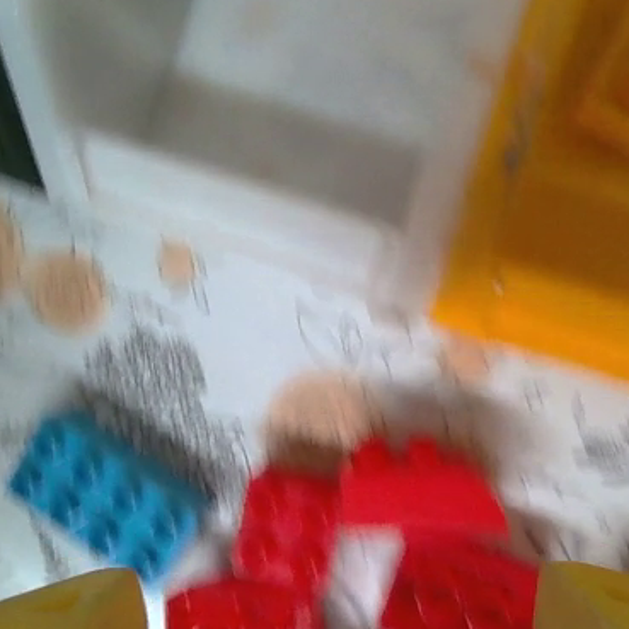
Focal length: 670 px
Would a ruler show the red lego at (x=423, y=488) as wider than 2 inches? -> No.
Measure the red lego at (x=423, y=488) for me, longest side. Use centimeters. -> 4 centimeters.
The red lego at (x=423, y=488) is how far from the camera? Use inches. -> 7 inches.
